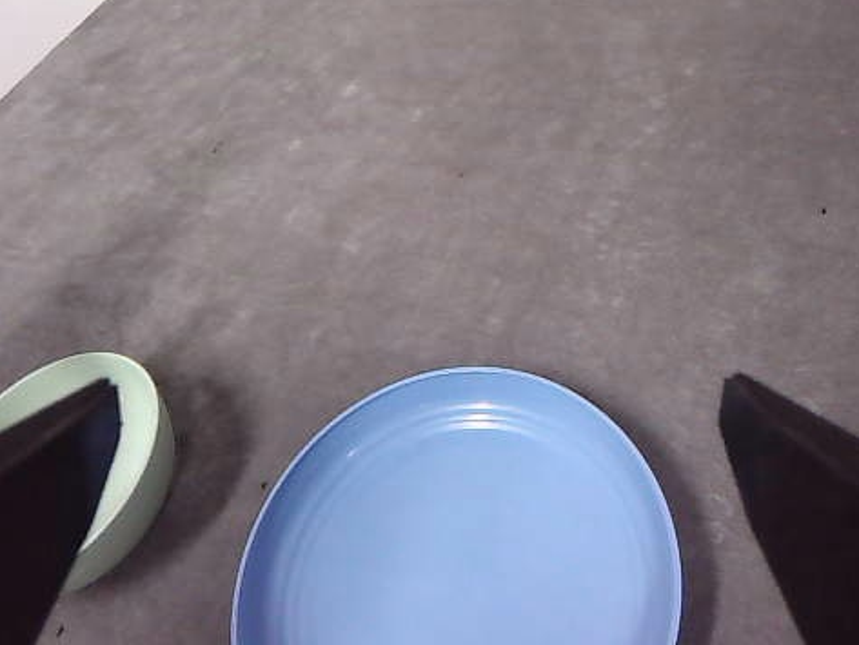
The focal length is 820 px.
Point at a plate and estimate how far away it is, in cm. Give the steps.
Pixel: (460, 518)
Edges: (264, 506), (667, 506)
Apparent span = 667 − 264 = 403 px
Real span ≈ 18.9 cm
Distance from the camera = focal length × real span ÷ apparent span = 820 × 18.9 ÷ 403 = 38.5 cm
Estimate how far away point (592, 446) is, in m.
0.388
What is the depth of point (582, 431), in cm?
39.3
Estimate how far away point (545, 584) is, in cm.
36.2
